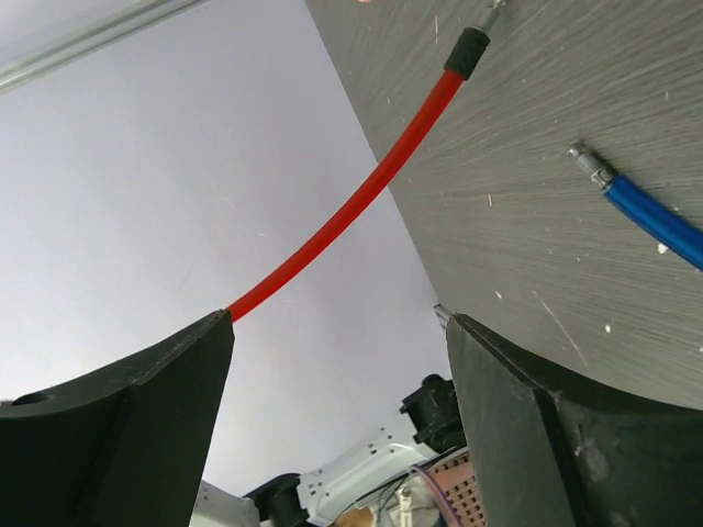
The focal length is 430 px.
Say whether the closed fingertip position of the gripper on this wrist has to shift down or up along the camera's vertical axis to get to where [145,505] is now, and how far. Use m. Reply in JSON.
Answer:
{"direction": "down", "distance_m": 0.030}

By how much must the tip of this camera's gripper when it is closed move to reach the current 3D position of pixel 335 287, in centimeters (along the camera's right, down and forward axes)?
(-1.8, 2.0, 72.2)

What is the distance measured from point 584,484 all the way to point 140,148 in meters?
0.877

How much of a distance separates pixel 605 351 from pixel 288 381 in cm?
66.0

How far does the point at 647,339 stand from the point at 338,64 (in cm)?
62.2

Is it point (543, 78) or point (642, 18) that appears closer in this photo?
point (642, 18)

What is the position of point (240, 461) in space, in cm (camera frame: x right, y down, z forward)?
(-22.1, 40.4, 89.6)

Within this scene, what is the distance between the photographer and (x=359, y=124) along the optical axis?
83.2 cm

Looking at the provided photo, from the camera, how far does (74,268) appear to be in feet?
2.638

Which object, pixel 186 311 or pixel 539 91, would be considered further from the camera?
pixel 186 311

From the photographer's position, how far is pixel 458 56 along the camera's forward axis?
25.6 centimetres

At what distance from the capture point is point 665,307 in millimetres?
250

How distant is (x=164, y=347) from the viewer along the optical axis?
107 millimetres

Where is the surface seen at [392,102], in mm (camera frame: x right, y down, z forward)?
(60, -210, 545)

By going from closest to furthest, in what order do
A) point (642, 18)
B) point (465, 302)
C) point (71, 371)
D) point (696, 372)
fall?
point (642, 18)
point (696, 372)
point (465, 302)
point (71, 371)

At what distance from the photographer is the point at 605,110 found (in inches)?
8.79

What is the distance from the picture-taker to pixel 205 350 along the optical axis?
0.120m

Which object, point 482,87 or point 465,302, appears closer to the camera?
point 482,87

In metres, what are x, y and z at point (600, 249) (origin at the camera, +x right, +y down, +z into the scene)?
(0.168, -0.012, 0.282)

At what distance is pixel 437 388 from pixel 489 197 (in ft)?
0.976

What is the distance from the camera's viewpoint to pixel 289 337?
87.5 cm

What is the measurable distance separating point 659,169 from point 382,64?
38.0 cm

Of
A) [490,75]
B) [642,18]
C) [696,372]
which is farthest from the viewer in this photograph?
[490,75]

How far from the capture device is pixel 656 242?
0.765 ft

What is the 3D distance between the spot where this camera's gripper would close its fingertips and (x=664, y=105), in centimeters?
17.6

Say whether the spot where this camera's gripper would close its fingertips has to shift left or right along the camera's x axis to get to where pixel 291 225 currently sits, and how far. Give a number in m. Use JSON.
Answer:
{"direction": "left", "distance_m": 0.103}

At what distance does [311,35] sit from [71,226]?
0.570 m
